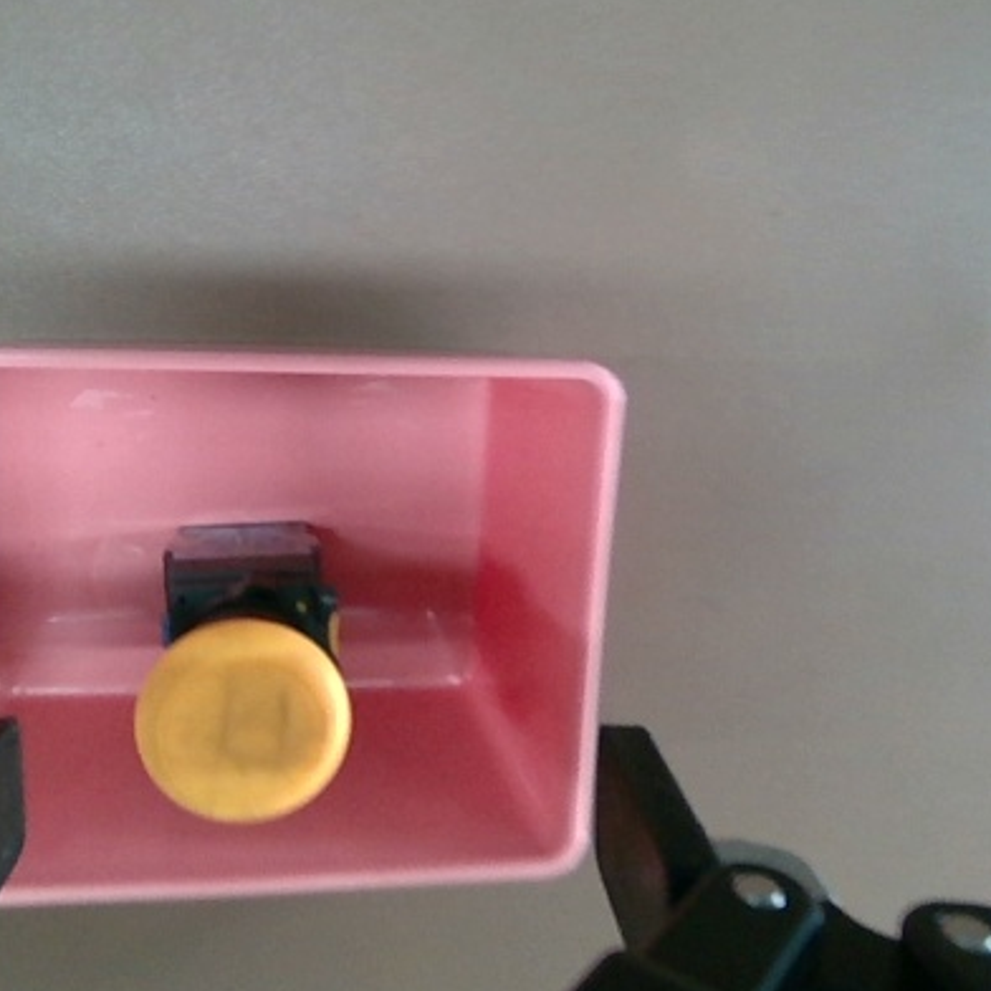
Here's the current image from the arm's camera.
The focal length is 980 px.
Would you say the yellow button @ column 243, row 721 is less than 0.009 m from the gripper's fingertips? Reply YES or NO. NO
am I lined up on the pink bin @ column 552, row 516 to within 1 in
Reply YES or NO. NO
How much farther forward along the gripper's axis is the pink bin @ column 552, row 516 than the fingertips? 6.0 cm
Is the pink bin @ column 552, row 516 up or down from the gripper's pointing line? up
